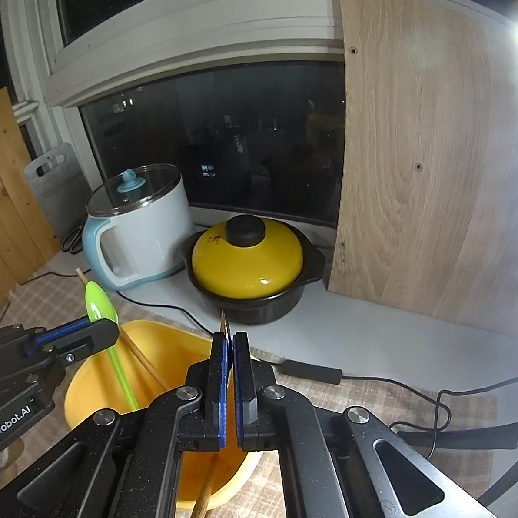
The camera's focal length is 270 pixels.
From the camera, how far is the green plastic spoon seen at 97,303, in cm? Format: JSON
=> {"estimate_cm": 15.9}
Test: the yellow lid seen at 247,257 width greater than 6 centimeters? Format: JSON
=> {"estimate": true}
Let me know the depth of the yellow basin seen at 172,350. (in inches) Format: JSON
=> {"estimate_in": 8.2}
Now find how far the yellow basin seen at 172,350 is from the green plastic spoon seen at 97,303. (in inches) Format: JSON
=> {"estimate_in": 3.0}
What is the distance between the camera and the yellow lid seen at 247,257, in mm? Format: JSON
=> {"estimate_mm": 311}
